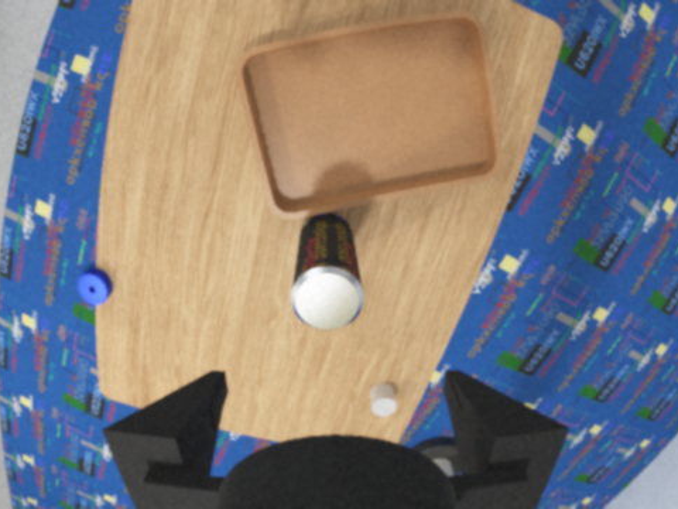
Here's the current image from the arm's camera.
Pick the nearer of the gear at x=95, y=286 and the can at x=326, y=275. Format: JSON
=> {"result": "can"}
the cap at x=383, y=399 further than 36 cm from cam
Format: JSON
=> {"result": true}
